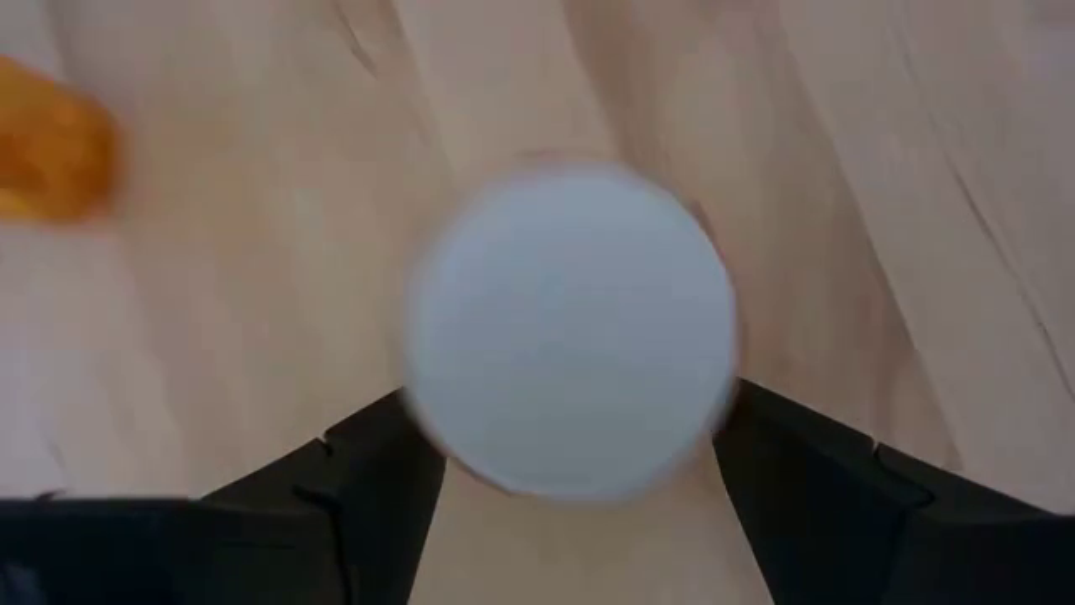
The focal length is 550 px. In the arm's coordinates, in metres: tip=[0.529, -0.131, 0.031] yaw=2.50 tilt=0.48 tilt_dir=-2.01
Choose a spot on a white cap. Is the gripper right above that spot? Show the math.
White cap: at (573, 308)
Where the gripper would land: (592, 402)
Offset right in the picture: about -0.002 m
Offset up in the picture: about 0.015 m
Picture right, in the arm's axes = (cos(yaw), sin(yaw)) = (cos(2.50), sin(2.50)) = (-0.801, 0.598)
Picture up, in the arm's axes = (-sin(yaw), cos(yaw)) = (-0.598, -0.801)
Move = offset right * picture right + offset up * picture up = -0.002 * (-0.801, 0.598) + 0.015 * (-0.598, -0.801) = (-0.007, -0.013) m
Goal = tip + move = (0.529, -0.131) + (-0.007, -0.013) = (0.522, -0.144) m
Length of the move = sqrt((-0.007)^2 + (-0.013)^2) = 0.015 m
Lined up (within 0.02 m)? 0.015 < 0.02, so yes
